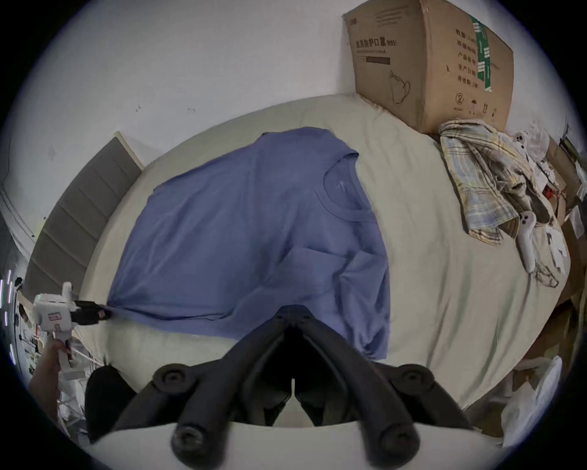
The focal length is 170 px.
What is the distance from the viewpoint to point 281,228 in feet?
0.86

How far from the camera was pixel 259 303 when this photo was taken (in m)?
0.20

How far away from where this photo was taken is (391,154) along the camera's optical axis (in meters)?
0.32

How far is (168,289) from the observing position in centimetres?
23.7

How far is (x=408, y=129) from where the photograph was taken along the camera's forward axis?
378 mm

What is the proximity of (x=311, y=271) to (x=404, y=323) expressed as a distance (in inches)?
5.12

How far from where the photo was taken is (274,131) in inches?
19.72

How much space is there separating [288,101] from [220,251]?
89.1 centimetres

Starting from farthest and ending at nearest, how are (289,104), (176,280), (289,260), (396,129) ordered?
(289,104) > (396,129) > (176,280) > (289,260)

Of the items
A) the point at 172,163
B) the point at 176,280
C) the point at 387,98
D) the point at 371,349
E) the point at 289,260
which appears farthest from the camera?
the point at 172,163

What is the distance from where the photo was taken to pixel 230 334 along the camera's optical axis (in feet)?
0.62

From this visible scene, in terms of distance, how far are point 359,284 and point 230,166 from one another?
398 mm

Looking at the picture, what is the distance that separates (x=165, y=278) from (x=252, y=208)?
206 millimetres

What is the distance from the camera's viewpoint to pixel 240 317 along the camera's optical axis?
0.648 feet

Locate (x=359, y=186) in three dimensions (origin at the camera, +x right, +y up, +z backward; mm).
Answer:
(116, 85, -281)

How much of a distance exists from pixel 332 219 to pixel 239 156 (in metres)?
0.32

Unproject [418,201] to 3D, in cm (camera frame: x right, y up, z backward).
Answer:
(21.1, 5.7, -23.9)

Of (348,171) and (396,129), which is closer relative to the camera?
(348,171)

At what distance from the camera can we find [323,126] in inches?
17.68

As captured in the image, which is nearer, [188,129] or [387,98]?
[387,98]

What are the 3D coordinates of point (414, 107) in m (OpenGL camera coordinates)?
(0.368, 0.387, -0.346)

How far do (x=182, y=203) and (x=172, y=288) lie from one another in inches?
8.17

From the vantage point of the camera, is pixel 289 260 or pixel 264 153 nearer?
pixel 289 260
